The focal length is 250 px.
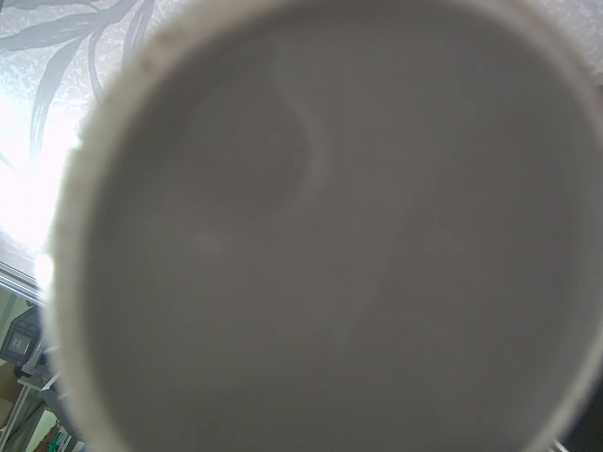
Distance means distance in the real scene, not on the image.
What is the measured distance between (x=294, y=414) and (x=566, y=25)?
0.629 m

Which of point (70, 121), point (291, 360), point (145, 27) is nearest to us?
point (291, 360)

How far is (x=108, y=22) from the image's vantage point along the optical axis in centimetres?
52.2

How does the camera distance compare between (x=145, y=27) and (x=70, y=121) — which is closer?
(x=145, y=27)

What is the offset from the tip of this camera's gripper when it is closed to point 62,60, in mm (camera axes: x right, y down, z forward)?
(-490, -369, 443)

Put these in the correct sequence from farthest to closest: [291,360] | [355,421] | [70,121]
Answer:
1. [70,121]
2. [291,360]
3. [355,421]

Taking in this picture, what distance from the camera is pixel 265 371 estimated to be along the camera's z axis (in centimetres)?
10.6

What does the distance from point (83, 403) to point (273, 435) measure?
0.070 meters

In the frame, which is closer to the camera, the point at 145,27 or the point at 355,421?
the point at 355,421

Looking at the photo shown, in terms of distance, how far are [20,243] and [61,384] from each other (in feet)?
2.716

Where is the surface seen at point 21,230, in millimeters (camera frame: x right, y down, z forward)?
(-679, 10, 635)

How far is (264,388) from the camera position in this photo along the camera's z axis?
105mm

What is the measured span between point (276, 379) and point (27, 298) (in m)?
0.875

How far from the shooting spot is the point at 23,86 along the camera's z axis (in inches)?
21.59

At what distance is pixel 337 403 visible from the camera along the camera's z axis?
9.7cm

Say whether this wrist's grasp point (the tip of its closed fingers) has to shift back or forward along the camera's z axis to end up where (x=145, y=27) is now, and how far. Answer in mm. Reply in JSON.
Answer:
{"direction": "forward", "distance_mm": 432}

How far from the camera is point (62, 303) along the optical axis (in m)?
0.081

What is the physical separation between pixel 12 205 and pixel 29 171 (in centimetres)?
9.4

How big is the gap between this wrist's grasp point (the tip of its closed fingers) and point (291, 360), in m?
0.011

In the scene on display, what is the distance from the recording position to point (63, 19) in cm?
51.8

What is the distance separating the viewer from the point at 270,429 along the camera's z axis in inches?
2.47

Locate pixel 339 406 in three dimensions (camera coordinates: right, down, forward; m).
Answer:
(0.015, 0.065, 0.097)

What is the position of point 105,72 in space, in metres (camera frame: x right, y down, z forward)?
(-0.409, -0.301, 0.546)

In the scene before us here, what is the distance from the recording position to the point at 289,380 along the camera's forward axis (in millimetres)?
101

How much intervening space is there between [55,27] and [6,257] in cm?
52.5
